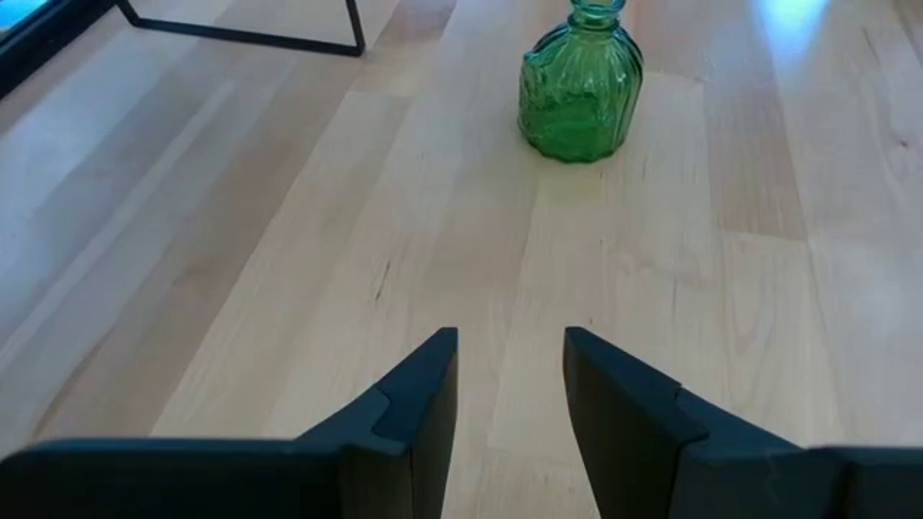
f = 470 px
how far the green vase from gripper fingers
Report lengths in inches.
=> 7.1 in
